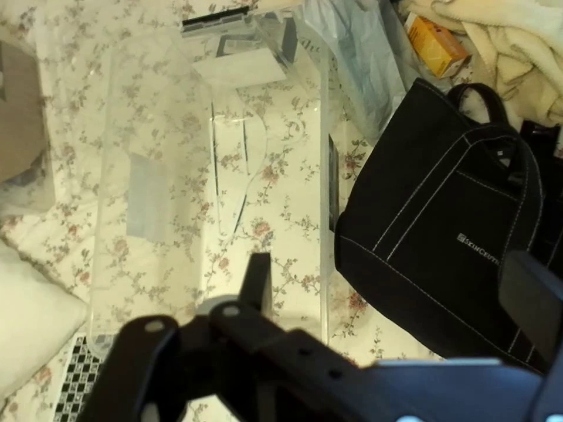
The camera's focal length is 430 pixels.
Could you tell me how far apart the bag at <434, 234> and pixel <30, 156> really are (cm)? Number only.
98.4
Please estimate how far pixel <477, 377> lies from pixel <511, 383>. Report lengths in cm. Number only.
0.7
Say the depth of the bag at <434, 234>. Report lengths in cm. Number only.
58.4
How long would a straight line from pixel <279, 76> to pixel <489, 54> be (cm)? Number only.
37.5
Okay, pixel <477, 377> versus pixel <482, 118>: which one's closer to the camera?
pixel <477, 377>
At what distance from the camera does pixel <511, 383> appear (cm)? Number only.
8.7
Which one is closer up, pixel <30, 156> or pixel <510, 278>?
pixel <510, 278>
